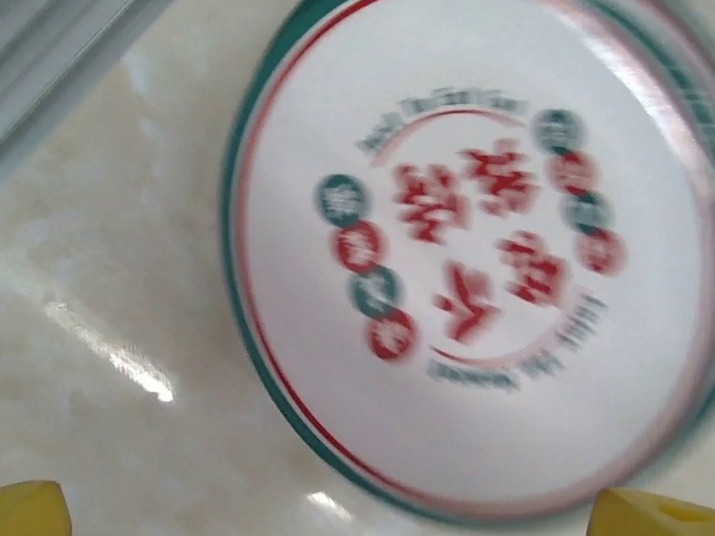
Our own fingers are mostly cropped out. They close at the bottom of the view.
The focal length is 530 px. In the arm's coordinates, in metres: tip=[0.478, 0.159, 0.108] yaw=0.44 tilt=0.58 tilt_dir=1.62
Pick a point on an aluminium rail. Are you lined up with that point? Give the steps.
Aluminium rail: at (28, 76)
Where the gripper would land: (262, 438)
Error right in the image ≈ -0.082 m
Error up in the image ≈ 0.122 m
Image right, in the arm's axes = (cos(yaw), sin(yaw)) = (cos(0.44), sin(0.44)) = (0.905, 0.426)
Image up, in the arm's axes = (-sin(yaw), cos(yaw)) = (-0.426, 0.905)
Move = error right * image right + error up * image up = -0.082 * (0.905, 0.426) + 0.122 * (-0.426, 0.905) = (-0.126, 0.075) m
New position = tip + move = (0.478, 0.159) + (-0.126, 0.075) = (0.352, 0.234) m
Length of the move = sqrt((-0.126)^2 + 0.075^2) = 0.147 m
Lined up (within 0.02 m)? 0.147 >= 0.02, so no
